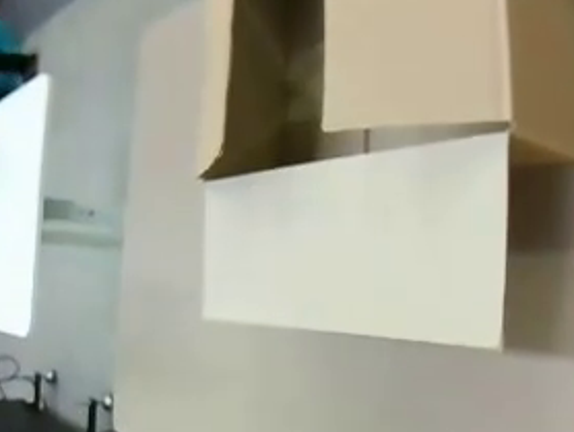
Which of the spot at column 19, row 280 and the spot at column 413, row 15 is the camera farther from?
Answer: spot at column 19, row 280
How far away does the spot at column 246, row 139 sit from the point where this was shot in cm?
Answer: 73.3
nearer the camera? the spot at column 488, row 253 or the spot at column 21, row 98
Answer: spot at column 488, row 253
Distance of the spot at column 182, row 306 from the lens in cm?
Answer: 92.1
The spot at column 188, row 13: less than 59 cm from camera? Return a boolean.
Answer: False
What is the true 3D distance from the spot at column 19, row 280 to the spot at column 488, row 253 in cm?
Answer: 135.4
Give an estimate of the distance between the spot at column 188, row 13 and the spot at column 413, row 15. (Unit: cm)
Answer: 57.8
